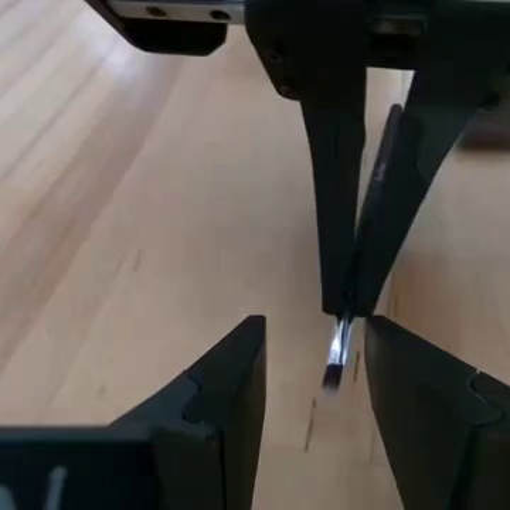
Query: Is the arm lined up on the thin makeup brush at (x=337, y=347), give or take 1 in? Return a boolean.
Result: True
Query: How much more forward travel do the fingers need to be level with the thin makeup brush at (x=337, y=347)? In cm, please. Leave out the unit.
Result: 1.6
